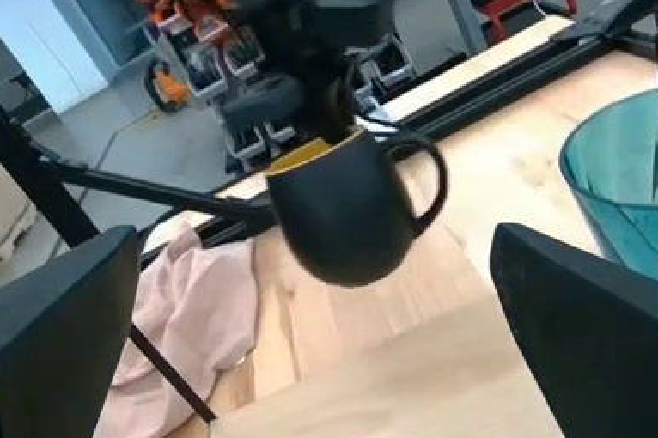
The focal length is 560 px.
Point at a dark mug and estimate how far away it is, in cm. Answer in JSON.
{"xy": [339, 198], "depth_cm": 38.0}
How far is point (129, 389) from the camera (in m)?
0.603
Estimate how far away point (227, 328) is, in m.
0.589
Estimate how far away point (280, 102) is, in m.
0.379
